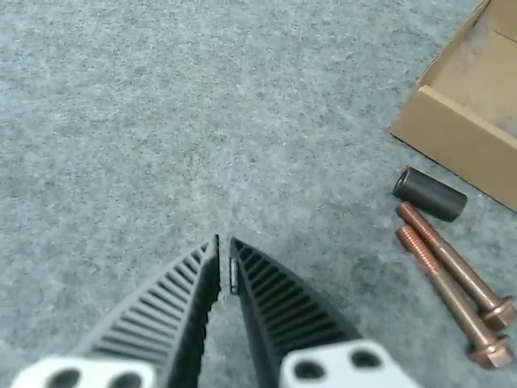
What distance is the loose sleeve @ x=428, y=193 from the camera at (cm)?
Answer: 18.3 cm or so.
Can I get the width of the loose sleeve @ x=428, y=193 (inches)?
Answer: 0.7 in
